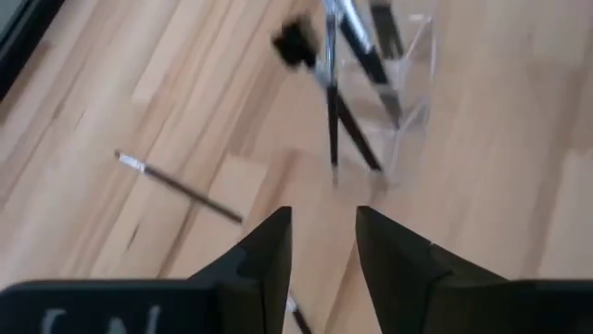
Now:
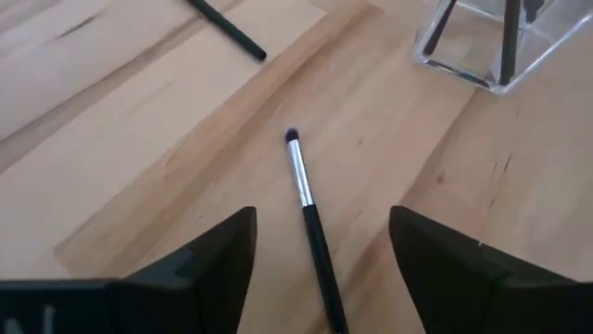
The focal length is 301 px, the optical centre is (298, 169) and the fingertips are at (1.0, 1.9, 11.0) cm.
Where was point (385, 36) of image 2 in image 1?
[309, 171]
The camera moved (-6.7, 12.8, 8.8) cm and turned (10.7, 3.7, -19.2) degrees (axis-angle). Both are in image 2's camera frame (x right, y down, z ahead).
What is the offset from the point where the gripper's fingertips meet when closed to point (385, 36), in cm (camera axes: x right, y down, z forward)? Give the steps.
In image 1: (309, 171)
Lens distortion: small
Without the rotation = (309, 171) rotated by (-10.7, -3.7, 19.2) degrees = (279, 227)
Shift in y = 227 - 36 = 191 px
Pixels from centre = 227 - 169 = 58 px
Depth = (focal length × move down - pixels from centre × move ahead) / shift = (301 × 12.8 - 58 × 8.8) / 191 = (3852.8 - 510.4) / 191 = 3342.4 / 191 = 17.5 cm
Right of the camera = (x - centre x) × depth / focal length = (385 - 298) × 17.5 / 301 = 5.1 cm
Down from the camera = (y - centre y) × depth / focal length = (36 - 169) × 17.5 / 301 = -7.7 cm
From the fingertips = (right, down, depth) - fingertips = (5.1, -7.7, 17.5) - (1.0, 1.9, 11.0) = (4.1, -9.6, 6.5) cm
Between the fingers? no
